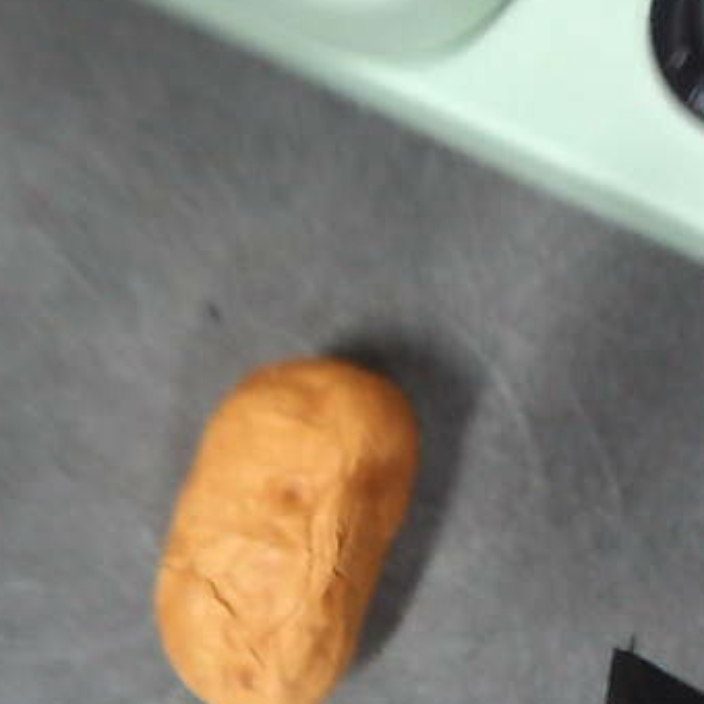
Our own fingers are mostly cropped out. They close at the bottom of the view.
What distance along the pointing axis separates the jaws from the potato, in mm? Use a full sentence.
The along-axis distance from the fingertips to the potato works out to 89 millimetres.
